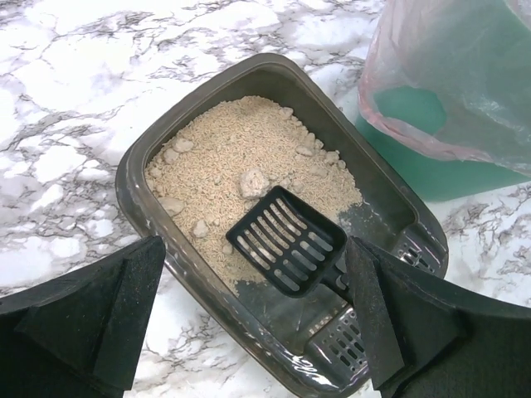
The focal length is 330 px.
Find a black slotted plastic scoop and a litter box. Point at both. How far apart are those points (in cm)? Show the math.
Black slotted plastic scoop: at (290, 242), depth ≈ 39.6 cm
Litter box: at (318, 358), depth ≈ 31.9 cm
Difference across the image ≈ 10.8 cm
Depth difference = 39.6 − 31.9 = 7.7 cm
Total distance = √(difference across the image² + depth difference²) = √(10.8² + 7.7²) = 13.3 cm
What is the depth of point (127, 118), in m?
0.42
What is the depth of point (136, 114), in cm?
42.1
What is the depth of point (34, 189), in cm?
37.9
